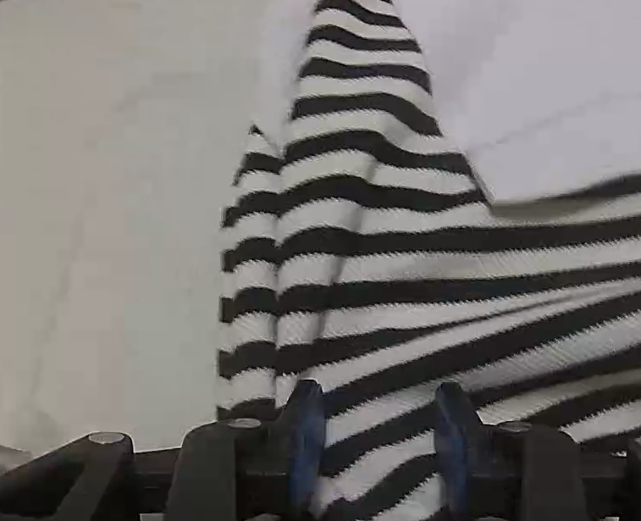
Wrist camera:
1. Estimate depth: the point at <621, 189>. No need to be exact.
19 centimetres
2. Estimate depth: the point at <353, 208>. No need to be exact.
19 centimetres
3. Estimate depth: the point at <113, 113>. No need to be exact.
25 centimetres
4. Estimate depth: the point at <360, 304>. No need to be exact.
18 centimetres
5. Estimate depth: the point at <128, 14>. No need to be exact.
28 centimetres
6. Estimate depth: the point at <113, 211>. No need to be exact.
22 centimetres
